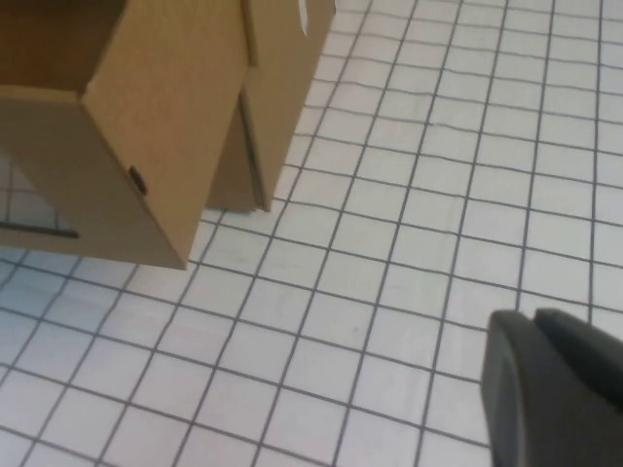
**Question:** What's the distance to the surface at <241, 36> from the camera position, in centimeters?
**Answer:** The surface at <241, 36> is at a depth of 34.1 cm.

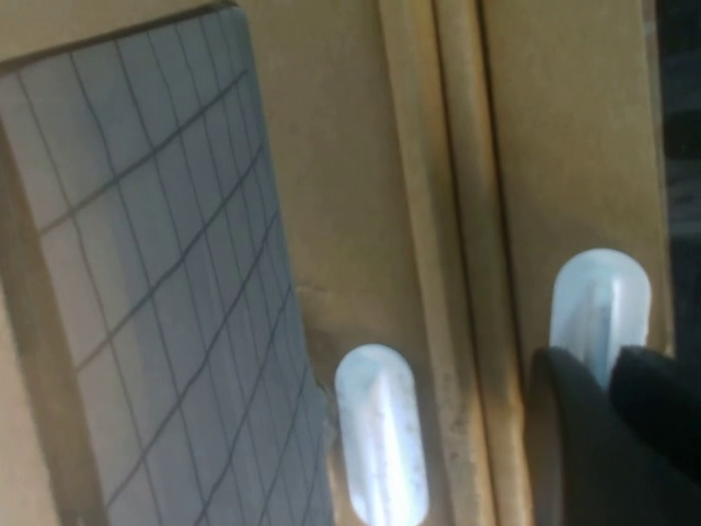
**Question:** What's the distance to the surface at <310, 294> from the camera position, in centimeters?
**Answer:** The surface at <310, 294> is at a depth of 13.4 cm.

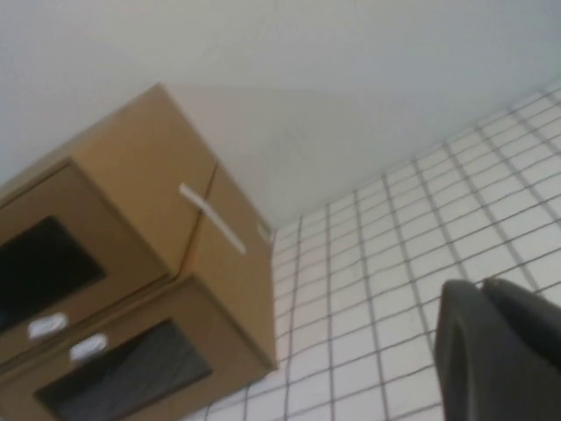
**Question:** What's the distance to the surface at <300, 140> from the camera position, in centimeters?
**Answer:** The surface at <300, 140> is at a depth of 73.2 cm.

